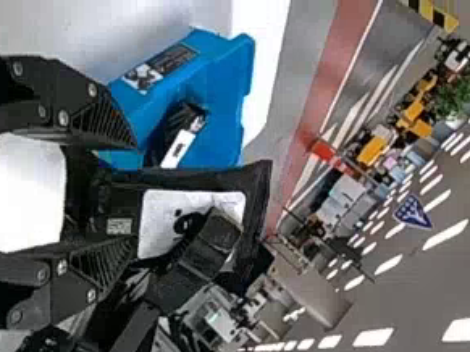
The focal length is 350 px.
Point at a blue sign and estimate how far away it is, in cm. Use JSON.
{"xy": [409, 213], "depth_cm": 429.1}
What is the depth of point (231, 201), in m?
0.24
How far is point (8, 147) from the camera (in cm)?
35.8
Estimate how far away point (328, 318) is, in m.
6.80
